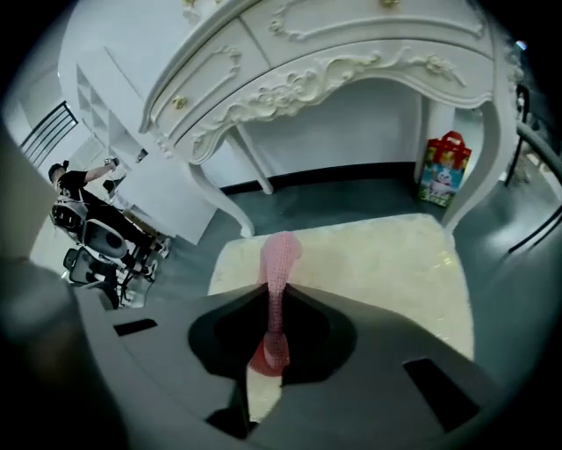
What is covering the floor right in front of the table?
A cream-coloured rug or mat lies on the dark grey-green floor there.
What distance is point (299, 268) from the camera at in millimeters?
Somewhere near 142 millimetres.
Please tell me the depth of the narrow pink strip @ (277, 260) as seen from the camera. I need it in millimeters.
The depth is 100 millimetres.
delta depth point (208, 221) vs point (268, 315) in millimeters?
Just about 1038 millimetres.
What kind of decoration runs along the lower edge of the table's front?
It has raised, ornate carving with curling, leafy shapes.
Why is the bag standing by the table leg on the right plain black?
It isn't plain black; it's a colourful bag with red at the top and a white cartoon-like animal on it.
